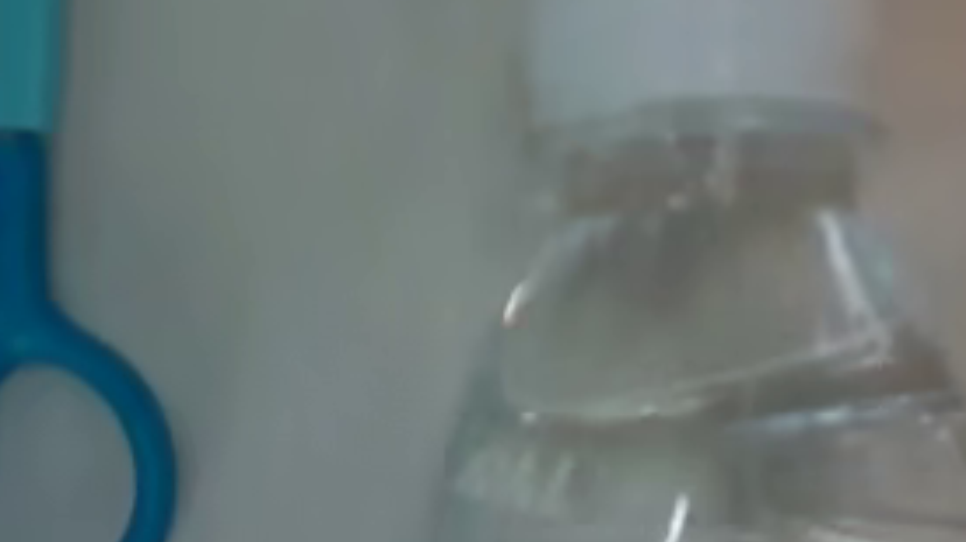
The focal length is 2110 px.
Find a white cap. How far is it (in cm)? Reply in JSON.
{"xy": [715, 8], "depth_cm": 19.6}
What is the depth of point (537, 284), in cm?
21.5
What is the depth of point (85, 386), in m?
0.227
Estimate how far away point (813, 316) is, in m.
0.197
